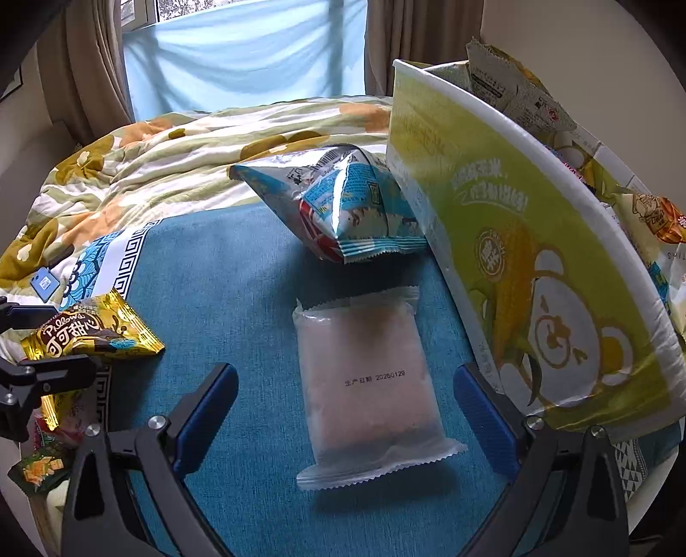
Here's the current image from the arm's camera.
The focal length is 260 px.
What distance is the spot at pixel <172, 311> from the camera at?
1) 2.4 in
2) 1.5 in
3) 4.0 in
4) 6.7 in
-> 4)
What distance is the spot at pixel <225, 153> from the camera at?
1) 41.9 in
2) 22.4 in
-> 2)
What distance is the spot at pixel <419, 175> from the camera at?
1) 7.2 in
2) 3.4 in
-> 1)
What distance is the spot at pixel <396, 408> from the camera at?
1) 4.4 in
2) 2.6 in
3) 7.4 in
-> 1)
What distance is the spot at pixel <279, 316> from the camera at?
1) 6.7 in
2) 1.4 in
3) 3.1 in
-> 1)
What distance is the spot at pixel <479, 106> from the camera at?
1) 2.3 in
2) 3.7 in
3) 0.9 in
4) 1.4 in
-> 2)
